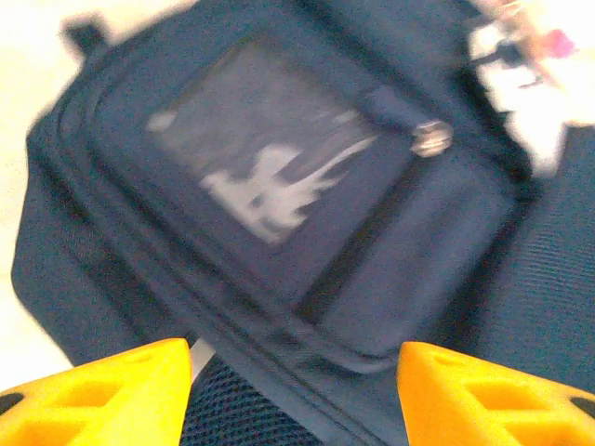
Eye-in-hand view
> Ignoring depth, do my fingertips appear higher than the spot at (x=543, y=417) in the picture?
yes
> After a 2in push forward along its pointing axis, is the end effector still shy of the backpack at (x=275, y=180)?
yes
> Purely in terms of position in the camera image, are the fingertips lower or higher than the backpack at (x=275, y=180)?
lower
